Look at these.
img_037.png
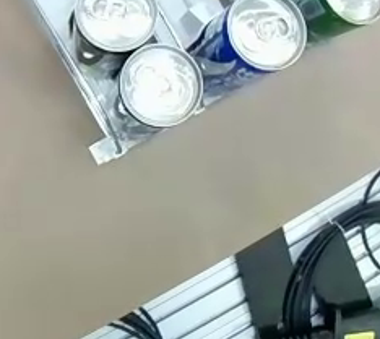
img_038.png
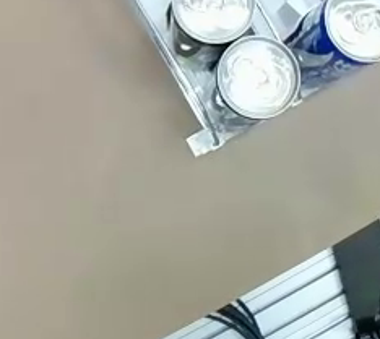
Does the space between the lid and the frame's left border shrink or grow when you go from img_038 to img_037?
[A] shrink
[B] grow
[A] shrink
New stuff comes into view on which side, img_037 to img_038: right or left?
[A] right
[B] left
[B] left
